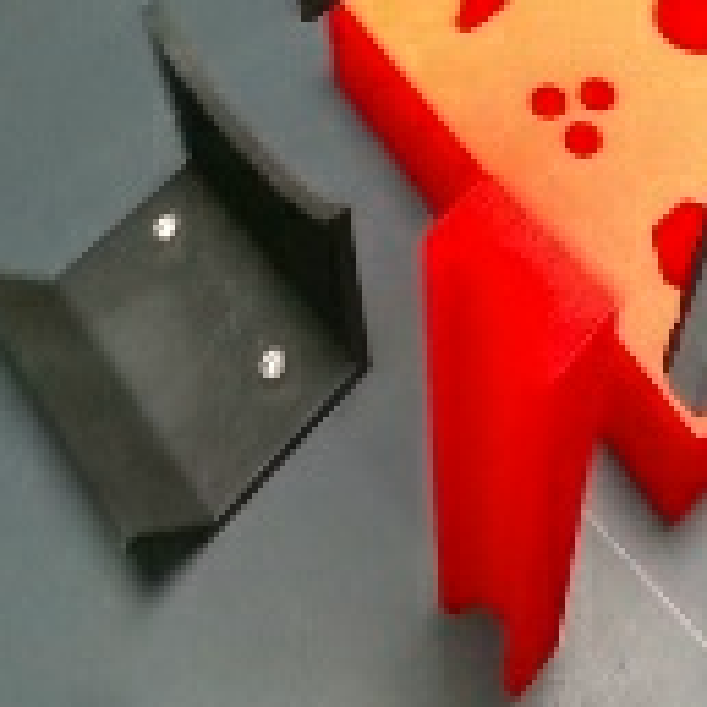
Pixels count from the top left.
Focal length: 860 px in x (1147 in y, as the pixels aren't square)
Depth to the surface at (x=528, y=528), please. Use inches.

Approximately 8.2 in

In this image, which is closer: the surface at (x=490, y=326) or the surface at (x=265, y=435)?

The surface at (x=490, y=326)

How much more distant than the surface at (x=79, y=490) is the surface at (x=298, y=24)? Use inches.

Approximately 3.9 in

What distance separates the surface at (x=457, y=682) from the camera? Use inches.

Approximately 11.6 in

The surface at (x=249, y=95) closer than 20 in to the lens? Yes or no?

Yes

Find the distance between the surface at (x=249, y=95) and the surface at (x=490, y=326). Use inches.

Approximately 10.2 in

